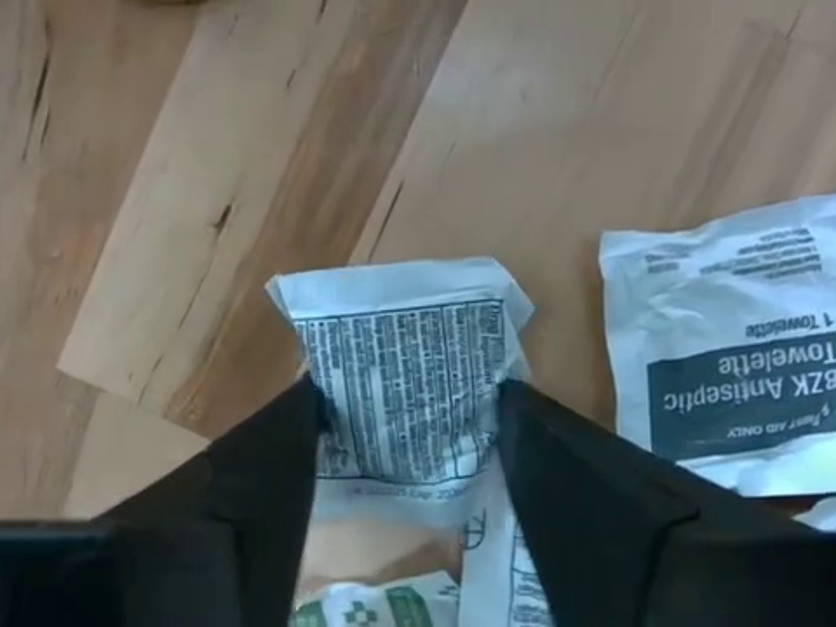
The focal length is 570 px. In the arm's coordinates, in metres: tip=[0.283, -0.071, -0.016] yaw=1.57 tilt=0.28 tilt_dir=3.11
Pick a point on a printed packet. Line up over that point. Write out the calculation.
Printed packet: at (316, 356)
Going straight down, the gripper lands at: (408, 416)
Gap right in the image ~ -0.017 m
Gap up in the image ~ 0.014 m
Image right, in the arm's axes = (cos(yaw), sin(yaw)) = (cos(1.57), sin(1.57)) = (0.001, 1.000)
Image up, in the arm's axes = (-sin(yaw), cos(yaw)) = (-1.000, 0.001)
Move = gap right * image right + gap up * image up = -0.017 * (0.001, 1.000) + 0.014 * (-1.000, 0.001) = (-0.014, -0.017) m
Target = tip + move = (0.283, -0.071) + (-0.014, -0.017) = (0.269, -0.088) m
Length of the move = sqrt((-0.014)**2 + (-0.017)**2) = 0.022 m
Lined up before the move (within 0.02 m)? 0.022 >= 0.02, so no
